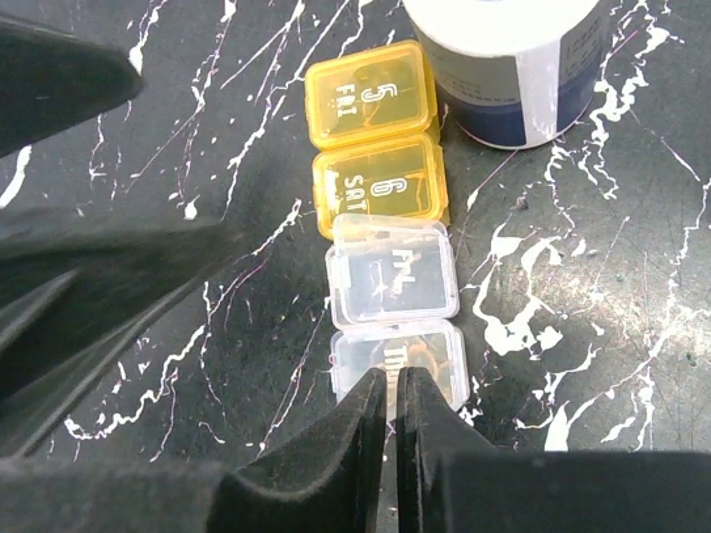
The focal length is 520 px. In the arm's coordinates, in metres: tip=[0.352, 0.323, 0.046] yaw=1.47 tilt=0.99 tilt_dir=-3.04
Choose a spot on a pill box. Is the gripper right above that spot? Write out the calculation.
Pill box: pixel (371, 94)
Where the gripper would land: (398, 376)
Error right in the image ≈ -0.008 m
Error up in the image ≈ 0.088 m
Image right, in the arm's axes = (cos(yaw), sin(yaw)) = (cos(1.47), sin(1.47)) = (0.101, 0.995)
Image up, in the arm's axes = (-sin(yaw), cos(yaw)) = (-0.995, 0.101)
Move = error right × image right + error up × image up = -0.008 × (0.101, 0.995) + 0.088 × (-0.995, 0.101) = (-0.088, 0.001) m
Goal = tip + move = (0.352, 0.323) + (-0.088, 0.001) = (0.264, 0.324) m
Length of the move = √((-0.088)² + 0.001²) = 0.088 m
Lined up (within 0.02 m)? 0.088 ≥ 0.02, so no
